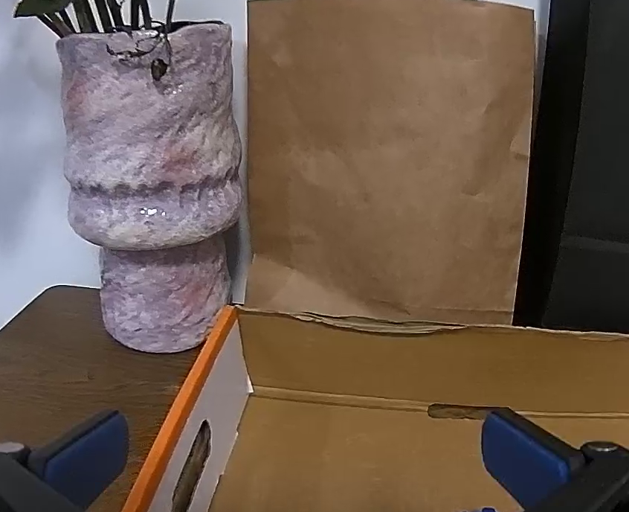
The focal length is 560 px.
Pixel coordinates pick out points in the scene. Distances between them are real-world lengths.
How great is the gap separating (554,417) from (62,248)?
18.91 inches

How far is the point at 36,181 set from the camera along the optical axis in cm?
50.7

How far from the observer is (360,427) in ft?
1.140

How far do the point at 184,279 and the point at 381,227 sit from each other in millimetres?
149

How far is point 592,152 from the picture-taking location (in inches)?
12.01

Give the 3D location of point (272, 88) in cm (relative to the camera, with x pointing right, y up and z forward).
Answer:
(-3.0, 12.3, 39.3)

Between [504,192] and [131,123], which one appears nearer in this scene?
[131,123]

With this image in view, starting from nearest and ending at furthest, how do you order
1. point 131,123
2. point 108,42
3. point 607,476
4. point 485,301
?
point 607,476, point 108,42, point 131,123, point 485,301

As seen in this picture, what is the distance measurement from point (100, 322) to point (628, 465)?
44.5cm

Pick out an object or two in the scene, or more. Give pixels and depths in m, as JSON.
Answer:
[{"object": "brown bag", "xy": [384, 159], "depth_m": 0.377}, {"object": "vase", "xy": [154, 190], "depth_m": 0.351}, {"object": "brown table", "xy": [27, 367], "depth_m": 0.389}]

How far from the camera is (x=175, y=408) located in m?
0.253

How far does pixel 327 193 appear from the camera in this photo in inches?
15.66

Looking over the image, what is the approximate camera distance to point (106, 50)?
1.021 feet

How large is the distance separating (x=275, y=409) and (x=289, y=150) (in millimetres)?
184

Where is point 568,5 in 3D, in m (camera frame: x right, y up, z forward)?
(0.167, 0.166, 0.312)

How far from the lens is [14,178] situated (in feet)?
1.674

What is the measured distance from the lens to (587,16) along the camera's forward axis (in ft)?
0.918
